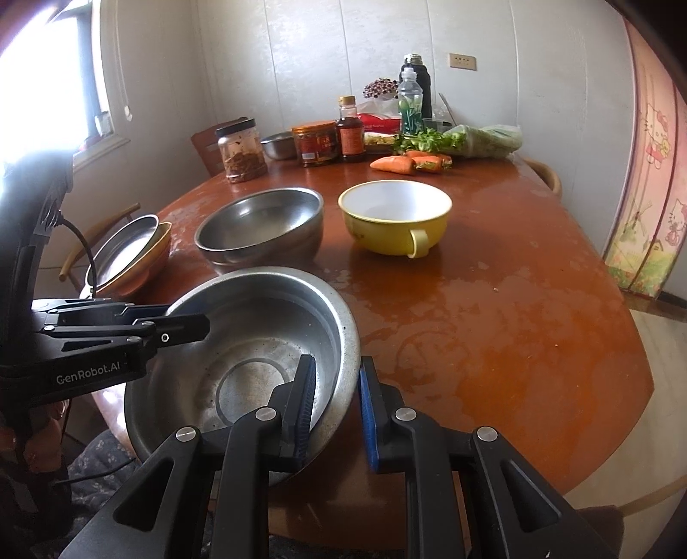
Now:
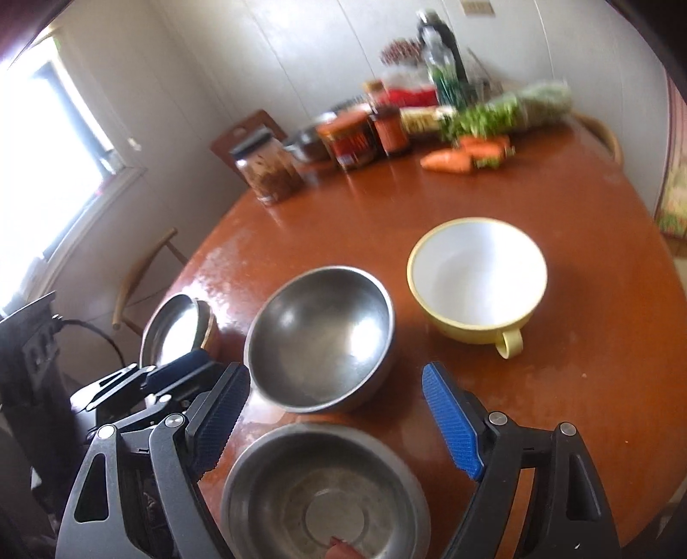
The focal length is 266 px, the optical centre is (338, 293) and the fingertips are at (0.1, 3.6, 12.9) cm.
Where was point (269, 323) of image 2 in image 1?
[219, 216]
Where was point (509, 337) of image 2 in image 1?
[416, 234]
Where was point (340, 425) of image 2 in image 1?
[269, 267]
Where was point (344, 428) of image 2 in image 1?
[273, 268]
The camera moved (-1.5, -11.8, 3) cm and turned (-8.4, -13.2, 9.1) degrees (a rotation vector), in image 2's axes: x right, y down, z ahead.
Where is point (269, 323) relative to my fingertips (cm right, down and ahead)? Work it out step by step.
Same point in image 1: (219, 216)
Lens distortion: large, but it mostly cancels out here
With the camera's turn undone = (219, 216) rotated by (8.4, 13.2, -9.1) degrees = (270, 194)
Shift in y = 194 − 323 = -129 px
Pixels from centre = 194 − 293 = -99 px
Depth = (focal length × move down − pixels from centre × move ahead) / shift = (266 × (-11.8) − (-99) × 3) / (-129) = (-3138.8 − (-297)) / (-129) = -2841.8 / (-129) = 22.0 cm
Right of the camera ≈ -5.9 cm
Down from the camera ≈ 2.5 cm
Offset = (right, down, depth) − fingertips = (-5.9, 2.5, 22.0) − (0.1, 3.6, 12.9) = (-6.0, -1.1, 9.1) cm
Between the fingers? no
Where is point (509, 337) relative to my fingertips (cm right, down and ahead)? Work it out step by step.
Same point in image 1: (416, 234)
Lens distortion: too large to triangulate
Depth ≈ 14.5 cm
Right of the camera ≈ 11.1 cm
Down from the camera ≈ 2.8 cm
Offset = (right, down, depth) − fingertips = (11.1, 2.8, 14.5) − (0.1, 3.6, 12.9) = (11.0, -0.8, 1.6) cm
Between the fingers? no
